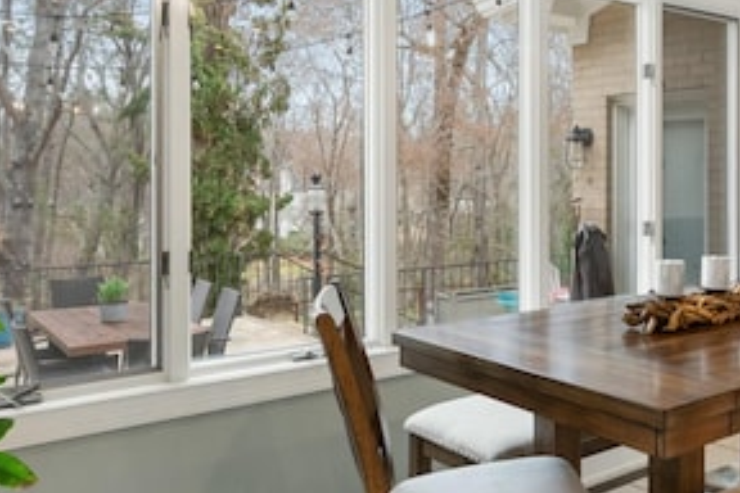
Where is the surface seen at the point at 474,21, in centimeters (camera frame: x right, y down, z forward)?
(42, -90, 329)

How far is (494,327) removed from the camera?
2.22 m

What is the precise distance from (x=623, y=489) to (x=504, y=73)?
1.80m

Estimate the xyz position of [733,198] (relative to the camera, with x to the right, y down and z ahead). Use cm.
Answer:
(191, -25, 408)

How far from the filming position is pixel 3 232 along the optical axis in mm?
2535

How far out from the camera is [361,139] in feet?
10.0

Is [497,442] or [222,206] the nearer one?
[497,442]

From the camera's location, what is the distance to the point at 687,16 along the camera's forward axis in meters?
3.88

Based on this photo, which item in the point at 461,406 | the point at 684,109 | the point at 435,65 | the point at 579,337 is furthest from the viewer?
the point at 684,109

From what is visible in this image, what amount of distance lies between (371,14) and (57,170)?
1.15m

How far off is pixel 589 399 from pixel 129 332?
1616 millimetres

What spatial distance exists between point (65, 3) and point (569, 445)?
187cm

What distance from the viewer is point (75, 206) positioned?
2616 millimetres

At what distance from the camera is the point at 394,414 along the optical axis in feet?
10.2

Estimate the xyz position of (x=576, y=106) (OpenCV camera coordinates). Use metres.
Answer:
(0.93, -0.63, 3.60)

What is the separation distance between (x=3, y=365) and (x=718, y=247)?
3.20 m

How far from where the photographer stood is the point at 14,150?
2.54 meters

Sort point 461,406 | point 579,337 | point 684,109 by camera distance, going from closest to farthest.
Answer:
1. point 579,337
2. point 461,406
3. point 684,109

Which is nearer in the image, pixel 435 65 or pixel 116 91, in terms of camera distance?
pixel 116 91

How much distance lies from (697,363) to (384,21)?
1.81 metres

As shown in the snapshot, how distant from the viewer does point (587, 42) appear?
11.9ft

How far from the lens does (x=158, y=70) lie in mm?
2662

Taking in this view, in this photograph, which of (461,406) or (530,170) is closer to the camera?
(461,406)
